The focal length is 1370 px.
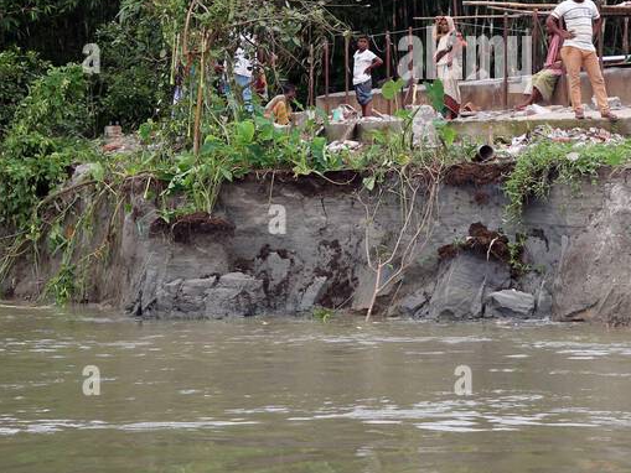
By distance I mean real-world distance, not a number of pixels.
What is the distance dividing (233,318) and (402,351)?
9.60 feet

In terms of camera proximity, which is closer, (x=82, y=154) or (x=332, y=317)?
(x=332, y=317)

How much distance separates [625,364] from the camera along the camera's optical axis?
31.2 ft

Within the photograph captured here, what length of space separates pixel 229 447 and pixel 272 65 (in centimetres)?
897

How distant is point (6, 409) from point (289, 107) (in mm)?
10617

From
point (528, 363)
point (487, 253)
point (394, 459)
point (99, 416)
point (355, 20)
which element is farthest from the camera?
point (355, 20)

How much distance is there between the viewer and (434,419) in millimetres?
7549

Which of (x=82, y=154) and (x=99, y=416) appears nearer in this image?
(x=99, y=416)

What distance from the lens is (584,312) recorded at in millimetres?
12152

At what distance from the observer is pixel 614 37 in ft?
84.2

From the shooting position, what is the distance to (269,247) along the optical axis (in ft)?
43.6

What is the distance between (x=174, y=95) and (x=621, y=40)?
12931mm

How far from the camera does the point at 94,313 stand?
44.0ft

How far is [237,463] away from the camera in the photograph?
648 centimetres

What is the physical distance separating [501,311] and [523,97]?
20.4 feet

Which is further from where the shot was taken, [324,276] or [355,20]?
[355,20]

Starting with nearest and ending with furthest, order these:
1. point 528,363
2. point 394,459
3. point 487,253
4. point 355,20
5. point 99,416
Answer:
point 394,459 < point 99,416 < point 528,363 < point 487,253 < point 355,20

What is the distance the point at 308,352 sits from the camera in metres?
10.4

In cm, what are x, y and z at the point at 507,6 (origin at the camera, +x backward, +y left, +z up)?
(-1785, -253, 303)

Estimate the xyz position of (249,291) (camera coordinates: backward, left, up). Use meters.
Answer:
(-13.17, 0.61, -0.51)

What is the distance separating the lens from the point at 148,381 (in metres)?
9.06

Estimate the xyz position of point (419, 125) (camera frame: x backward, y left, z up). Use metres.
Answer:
(-13.96, -1.06, 1.13)

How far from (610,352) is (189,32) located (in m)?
5.94
